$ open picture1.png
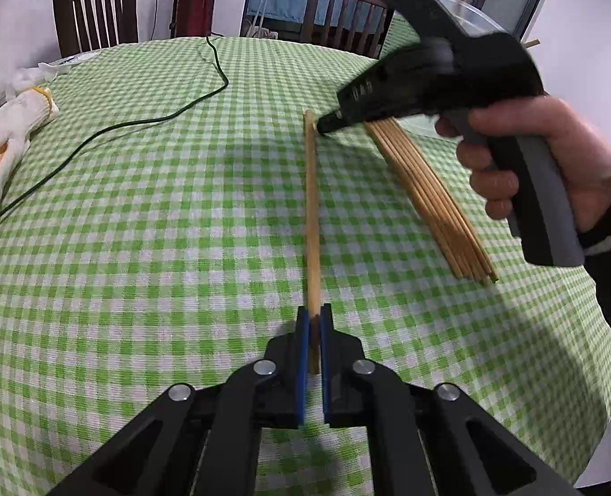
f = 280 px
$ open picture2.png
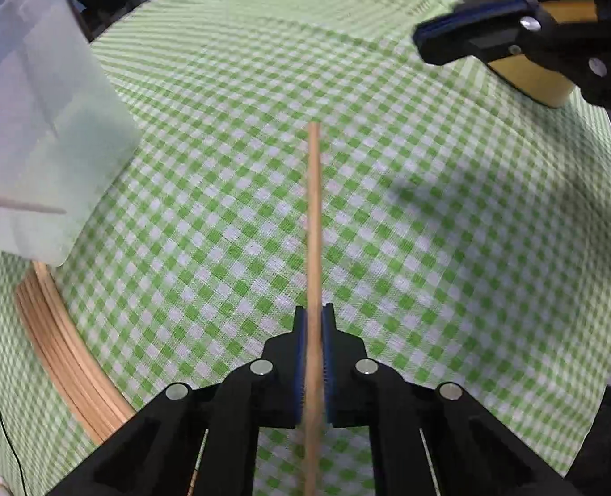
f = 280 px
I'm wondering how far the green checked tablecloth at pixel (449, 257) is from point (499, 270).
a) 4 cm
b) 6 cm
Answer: a)
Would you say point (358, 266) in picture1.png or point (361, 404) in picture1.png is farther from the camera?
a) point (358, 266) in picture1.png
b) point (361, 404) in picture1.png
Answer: a)
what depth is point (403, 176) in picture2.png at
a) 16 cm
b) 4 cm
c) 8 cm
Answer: a)
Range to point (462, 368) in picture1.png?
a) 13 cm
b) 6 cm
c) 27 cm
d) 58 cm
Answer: a)
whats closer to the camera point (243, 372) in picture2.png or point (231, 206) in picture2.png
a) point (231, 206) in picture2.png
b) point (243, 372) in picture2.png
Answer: b)
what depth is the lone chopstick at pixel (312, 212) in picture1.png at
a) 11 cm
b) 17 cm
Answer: b)
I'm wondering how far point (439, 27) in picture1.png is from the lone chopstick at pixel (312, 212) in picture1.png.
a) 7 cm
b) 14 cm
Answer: b)
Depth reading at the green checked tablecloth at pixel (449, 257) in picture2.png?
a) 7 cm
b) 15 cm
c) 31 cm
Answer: b)
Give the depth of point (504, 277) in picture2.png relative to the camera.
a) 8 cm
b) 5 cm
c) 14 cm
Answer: c)
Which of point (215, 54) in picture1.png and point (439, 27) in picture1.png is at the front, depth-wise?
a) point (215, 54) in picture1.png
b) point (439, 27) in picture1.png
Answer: b)
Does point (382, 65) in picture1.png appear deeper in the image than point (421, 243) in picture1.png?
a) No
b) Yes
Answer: a)
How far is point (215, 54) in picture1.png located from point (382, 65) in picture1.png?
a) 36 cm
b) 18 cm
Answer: a)
